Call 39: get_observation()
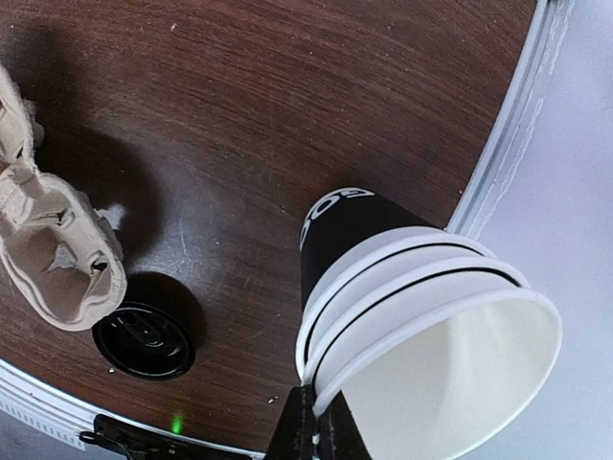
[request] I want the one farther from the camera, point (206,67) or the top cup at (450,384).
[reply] Point (206,67)
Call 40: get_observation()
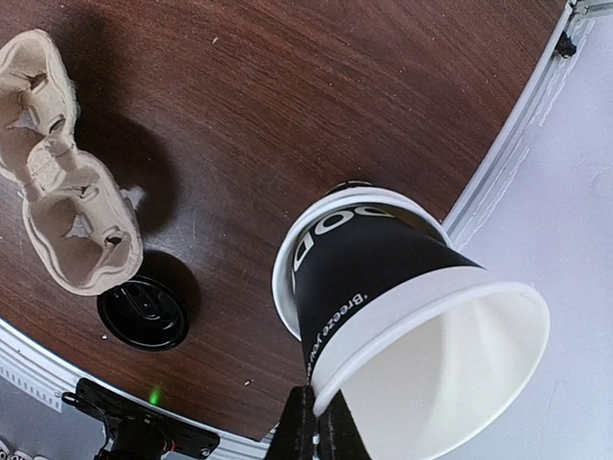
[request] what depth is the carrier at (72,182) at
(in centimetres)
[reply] 20.5 cm
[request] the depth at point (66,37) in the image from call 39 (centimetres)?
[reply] 16.2 cm
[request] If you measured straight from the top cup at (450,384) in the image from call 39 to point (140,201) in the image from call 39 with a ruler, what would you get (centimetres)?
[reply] 22.3 cm
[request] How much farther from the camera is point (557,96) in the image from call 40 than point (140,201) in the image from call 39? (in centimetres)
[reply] 6.7 cm
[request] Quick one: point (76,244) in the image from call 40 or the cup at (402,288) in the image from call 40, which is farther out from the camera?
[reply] Point (76,244) in the image from call 40
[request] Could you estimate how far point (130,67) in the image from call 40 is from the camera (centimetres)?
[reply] 20.6 cm
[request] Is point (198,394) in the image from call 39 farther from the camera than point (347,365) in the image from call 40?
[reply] Yes
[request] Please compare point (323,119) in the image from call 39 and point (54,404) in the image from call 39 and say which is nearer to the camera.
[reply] Point (323,119) in the image from call 39
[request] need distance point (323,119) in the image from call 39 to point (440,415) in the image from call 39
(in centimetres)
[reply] 18.7 cm
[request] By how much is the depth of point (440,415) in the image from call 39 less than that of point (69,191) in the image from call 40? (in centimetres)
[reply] 10.5 cm
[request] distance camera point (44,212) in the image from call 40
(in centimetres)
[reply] 20.5 cm
